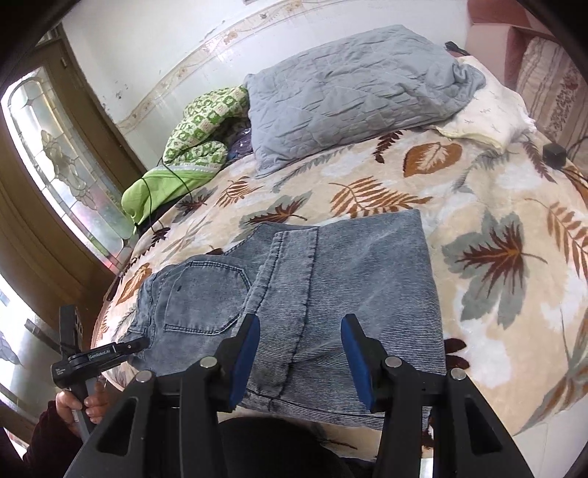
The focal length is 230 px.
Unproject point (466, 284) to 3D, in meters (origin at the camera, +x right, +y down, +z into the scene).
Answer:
(0.166, 0.026, 0.177)

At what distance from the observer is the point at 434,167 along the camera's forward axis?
326 mm

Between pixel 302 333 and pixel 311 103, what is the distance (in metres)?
0.509

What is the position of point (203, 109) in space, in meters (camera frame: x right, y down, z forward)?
(-0.337, -0.533, 0.622)

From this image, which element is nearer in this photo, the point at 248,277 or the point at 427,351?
the point at 427,351

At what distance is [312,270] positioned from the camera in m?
0.259

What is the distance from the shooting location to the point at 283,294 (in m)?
0.249

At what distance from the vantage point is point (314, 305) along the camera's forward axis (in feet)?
0.740

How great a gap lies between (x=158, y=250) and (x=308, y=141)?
1.645 feet

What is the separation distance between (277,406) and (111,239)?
46.18 inches

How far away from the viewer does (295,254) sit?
284 mm

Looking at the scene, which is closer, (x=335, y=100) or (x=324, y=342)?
(x=324, y=342)

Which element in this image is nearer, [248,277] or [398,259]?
[398,259]

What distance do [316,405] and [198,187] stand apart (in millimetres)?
710

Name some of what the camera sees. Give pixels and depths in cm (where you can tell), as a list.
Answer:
- leaf-print blanket [496, 206]
- pocket [204, 294]: 27.7 cm
- pants [331, 279]: 24.1 cm

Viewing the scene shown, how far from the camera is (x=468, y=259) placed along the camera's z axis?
187 millimetres

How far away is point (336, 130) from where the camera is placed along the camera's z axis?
45.9cm

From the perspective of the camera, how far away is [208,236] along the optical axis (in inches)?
18.12
